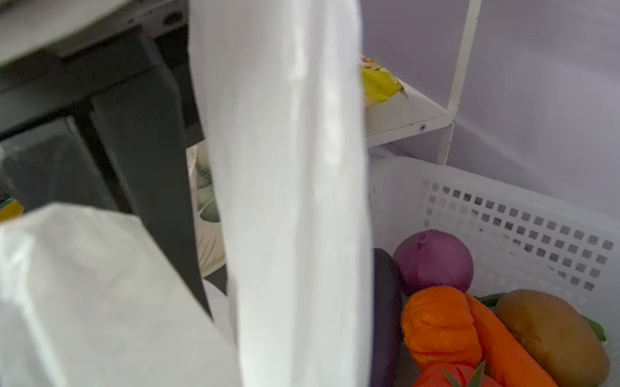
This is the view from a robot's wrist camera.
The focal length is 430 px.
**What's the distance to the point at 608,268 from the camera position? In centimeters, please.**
Looks like 43.6 centimeters.

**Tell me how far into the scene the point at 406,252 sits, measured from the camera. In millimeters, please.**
Roughly 462 millimeters.

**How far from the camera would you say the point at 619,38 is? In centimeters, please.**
Somewhere near 43.9 centimeters.

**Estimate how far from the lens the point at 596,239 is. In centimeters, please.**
That's 43.5 centimeters.

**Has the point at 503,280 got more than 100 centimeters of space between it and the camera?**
no

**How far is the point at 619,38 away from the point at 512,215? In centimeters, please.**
17.3 centimeters

